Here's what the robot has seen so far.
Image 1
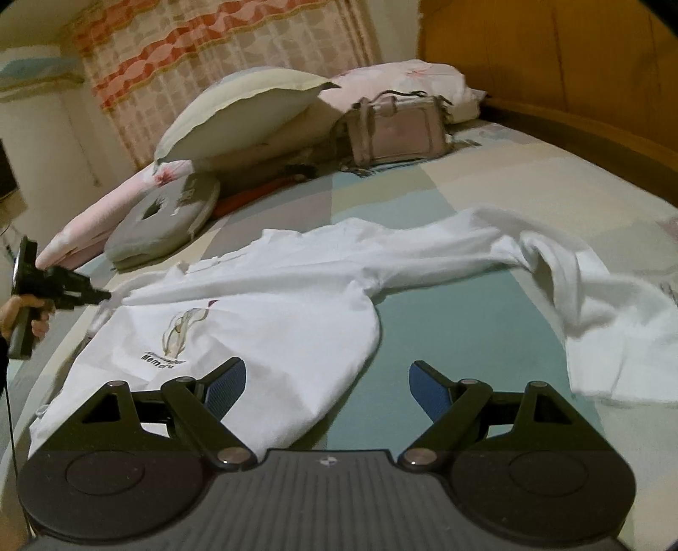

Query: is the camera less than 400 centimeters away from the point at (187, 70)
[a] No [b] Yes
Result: [b]
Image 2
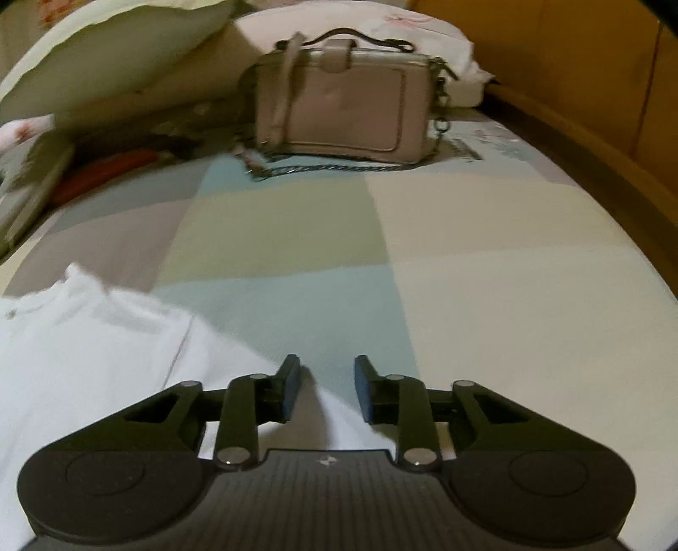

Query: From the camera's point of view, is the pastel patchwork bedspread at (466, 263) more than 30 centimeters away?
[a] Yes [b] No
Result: [b]
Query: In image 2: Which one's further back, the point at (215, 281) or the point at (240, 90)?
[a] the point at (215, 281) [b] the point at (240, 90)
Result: [b]
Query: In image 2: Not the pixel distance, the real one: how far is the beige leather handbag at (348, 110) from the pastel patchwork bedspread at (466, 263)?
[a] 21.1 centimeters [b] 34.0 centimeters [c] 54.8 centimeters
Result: [a]
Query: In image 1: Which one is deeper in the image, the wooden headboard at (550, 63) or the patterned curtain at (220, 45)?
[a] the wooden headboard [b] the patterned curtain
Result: [b]
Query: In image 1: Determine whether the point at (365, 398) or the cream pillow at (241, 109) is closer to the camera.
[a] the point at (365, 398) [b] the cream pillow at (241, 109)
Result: [a]
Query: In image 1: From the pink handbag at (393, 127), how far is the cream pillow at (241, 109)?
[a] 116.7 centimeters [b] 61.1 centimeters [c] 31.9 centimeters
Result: [c]
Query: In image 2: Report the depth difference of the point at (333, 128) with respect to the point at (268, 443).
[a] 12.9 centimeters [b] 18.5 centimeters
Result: [b]
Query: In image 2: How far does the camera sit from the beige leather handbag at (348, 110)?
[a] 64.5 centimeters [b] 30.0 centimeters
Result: [b]
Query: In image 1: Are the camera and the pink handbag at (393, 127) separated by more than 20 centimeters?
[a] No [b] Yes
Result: [b]
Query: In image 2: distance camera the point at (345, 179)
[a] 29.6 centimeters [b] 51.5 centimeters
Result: [a]
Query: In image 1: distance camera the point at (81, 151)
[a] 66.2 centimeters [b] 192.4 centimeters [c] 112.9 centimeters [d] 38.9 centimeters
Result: [b]
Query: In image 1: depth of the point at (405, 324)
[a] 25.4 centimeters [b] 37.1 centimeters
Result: [a]
